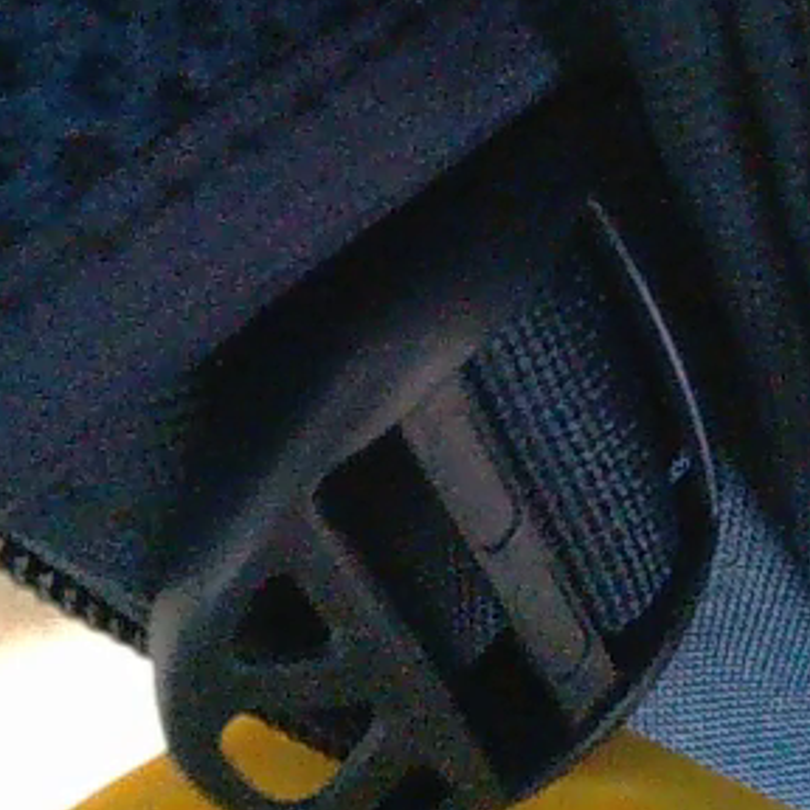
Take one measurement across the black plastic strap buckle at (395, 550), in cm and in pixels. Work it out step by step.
Physical size ≈ 3.4 cm
Edges: (163, 711), (679, 355)
Size in the image = √((679 - 163)² + (711 - 355)²) = 627 px
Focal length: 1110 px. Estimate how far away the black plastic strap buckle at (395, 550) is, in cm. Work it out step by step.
Depth = focal length × physical size / size in the image = 1110 × 3.4 / 627 = 6.0 cm
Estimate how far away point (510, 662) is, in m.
0.063
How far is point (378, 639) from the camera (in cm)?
5.8
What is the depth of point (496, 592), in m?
0.061
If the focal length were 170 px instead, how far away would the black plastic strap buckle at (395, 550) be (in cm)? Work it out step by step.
Depth = focal length × physical size / size in the image = 170 × 3.4 / 627 = 0.9 cm
